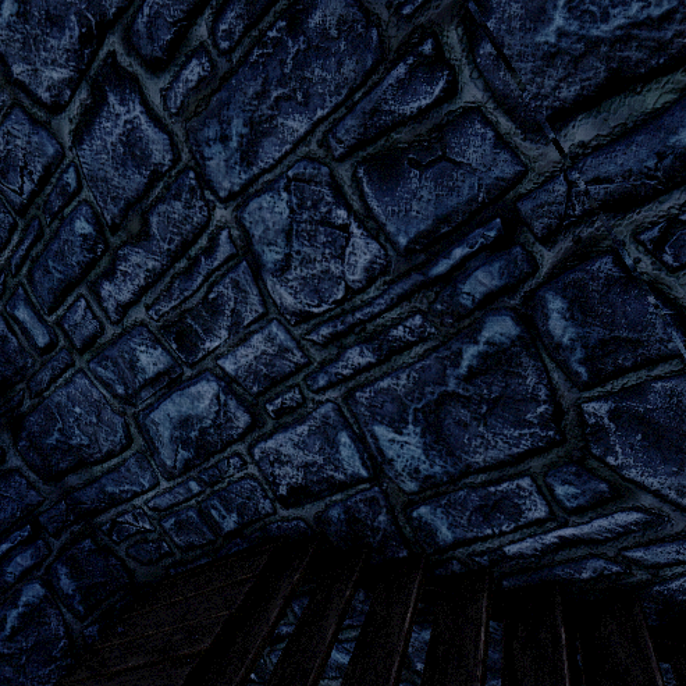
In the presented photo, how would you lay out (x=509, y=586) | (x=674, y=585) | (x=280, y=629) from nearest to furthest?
1. (x=674, y=585)
2. (x=509, y=586)
3. (x=280, y=629)

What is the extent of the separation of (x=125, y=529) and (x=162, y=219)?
116 inches

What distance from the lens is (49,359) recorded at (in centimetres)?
372

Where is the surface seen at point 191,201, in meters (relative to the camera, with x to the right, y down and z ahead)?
(-0.96, -0.89, 2.78)

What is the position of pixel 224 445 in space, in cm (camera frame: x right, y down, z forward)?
(-90, 78, 330)

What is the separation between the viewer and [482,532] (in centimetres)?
277

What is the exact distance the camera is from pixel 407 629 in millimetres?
2415

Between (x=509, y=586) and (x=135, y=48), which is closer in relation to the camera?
(x=135, y=48)

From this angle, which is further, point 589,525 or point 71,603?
point 71,603

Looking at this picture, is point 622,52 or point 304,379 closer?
point 622,52

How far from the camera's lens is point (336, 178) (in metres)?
2.43

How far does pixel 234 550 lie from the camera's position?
3.61 m

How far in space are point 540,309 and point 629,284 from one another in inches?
14.9

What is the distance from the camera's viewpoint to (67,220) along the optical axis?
3178mm

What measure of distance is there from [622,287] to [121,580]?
4623 millimetres

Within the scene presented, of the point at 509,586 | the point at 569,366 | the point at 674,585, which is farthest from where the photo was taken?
the point at 509,586

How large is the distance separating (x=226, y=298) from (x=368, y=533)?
188cm

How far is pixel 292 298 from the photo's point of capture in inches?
108

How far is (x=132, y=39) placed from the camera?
102 inches

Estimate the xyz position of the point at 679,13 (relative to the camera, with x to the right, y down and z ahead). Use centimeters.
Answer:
(128, -126, 181)

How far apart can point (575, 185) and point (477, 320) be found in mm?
748

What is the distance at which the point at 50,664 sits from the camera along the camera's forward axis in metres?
3.43

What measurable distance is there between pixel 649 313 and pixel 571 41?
4.02 ft
